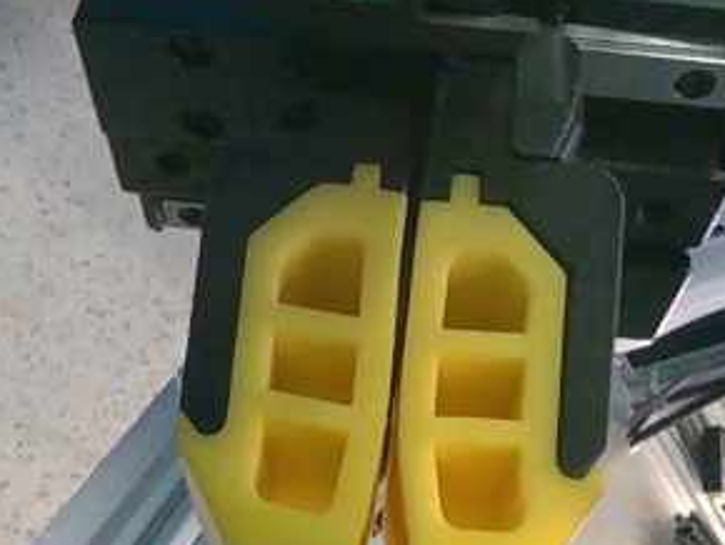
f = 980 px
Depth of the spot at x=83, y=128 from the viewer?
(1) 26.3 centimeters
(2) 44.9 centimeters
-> 2
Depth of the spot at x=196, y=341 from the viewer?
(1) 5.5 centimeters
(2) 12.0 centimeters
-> 2
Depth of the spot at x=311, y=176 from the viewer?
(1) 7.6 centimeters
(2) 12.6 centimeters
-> 2
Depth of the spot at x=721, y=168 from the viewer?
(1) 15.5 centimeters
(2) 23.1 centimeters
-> 1
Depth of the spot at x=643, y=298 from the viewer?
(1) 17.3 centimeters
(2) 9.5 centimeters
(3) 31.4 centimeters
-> 1
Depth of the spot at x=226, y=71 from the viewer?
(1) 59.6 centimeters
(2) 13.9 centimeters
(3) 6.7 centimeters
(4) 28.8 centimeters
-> 2
